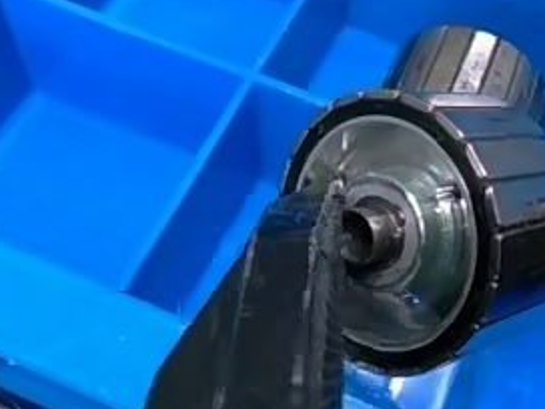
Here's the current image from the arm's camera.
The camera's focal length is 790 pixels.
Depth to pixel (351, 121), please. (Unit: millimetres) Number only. 102
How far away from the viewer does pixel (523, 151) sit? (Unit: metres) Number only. 0.10
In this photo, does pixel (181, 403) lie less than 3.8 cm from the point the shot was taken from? No
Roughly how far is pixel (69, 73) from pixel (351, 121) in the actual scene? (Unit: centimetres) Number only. 8
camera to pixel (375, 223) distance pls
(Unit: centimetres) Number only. 9
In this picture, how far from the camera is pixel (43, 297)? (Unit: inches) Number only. 4
